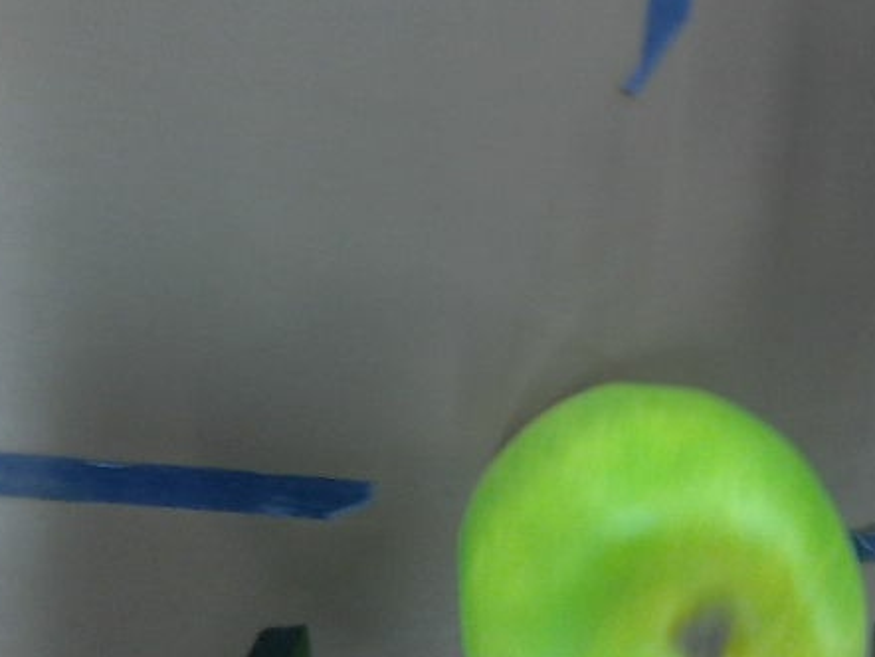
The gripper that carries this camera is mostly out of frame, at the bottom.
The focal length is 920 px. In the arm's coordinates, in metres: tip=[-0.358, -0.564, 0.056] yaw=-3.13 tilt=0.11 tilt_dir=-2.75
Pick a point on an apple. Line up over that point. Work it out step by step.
Apple: pixel (664, 626)
Going straight down, the gripper lands at: (569, 603)
Gap right in the picture ≈ 0.018 m
Gap up in the picture ≈ -0.004 m
Picture right, in the arm's axes = (cos(yaw), sin(yaw)) = (cos(-3.13), sin(-3.13)) = (-1.000, -0.012)
Picture up, in the arm's axes = (-sin(yaw), cos(yaw)) = (0.012, -1.000)
Move = gap right · picture right + gap up · picture up = 0.018 · (-1.000, -0.012) + (-0.004) · (0.012, -1.000) = (-0.018, 0.004) m
Goal = tip + move = (-0.358, -0.564) + (-0.018, 0.004) = (-0.376, -0.560) m
Distance to move = √((-0.018)² + 0.004²) = 0.018 m
Lined up to begin with (within 0.02 m)? 0.018 < 0.02, so yes
